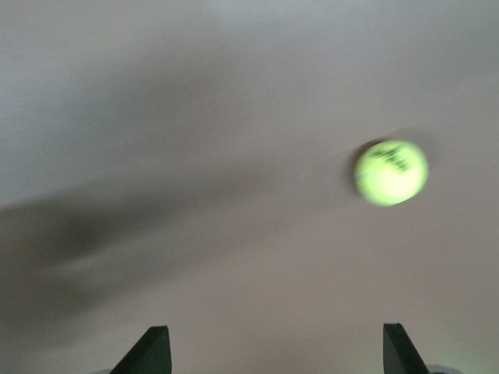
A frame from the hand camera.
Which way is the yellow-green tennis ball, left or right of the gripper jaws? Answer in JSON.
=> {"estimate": "right"}
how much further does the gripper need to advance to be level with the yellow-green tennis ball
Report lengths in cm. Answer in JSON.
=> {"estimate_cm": 21.0}
